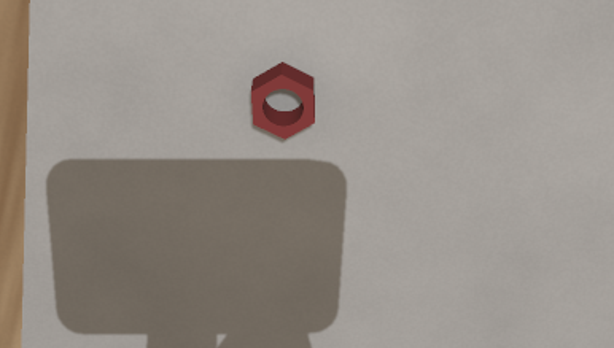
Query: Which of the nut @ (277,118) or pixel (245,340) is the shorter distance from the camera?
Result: That's the nut @ (277,118).
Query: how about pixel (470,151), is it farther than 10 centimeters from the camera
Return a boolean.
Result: true
